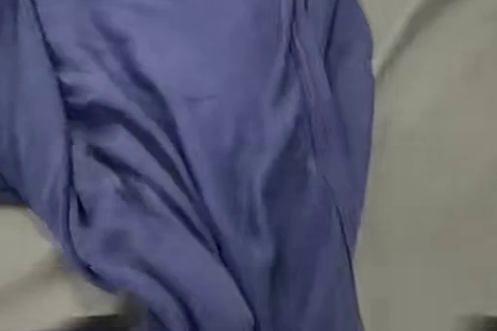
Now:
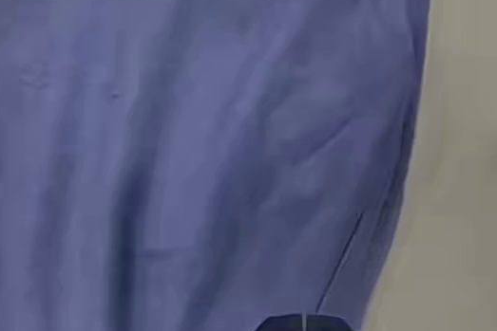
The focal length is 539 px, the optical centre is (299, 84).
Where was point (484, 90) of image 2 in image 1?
[483, 126]
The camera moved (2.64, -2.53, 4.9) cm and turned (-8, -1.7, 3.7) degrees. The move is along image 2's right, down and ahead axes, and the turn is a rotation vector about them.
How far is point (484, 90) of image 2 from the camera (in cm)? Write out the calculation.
Match in image 1: (483, 126)
Lens distortion: too large to triangulate
Depth ~ 22.6 cm
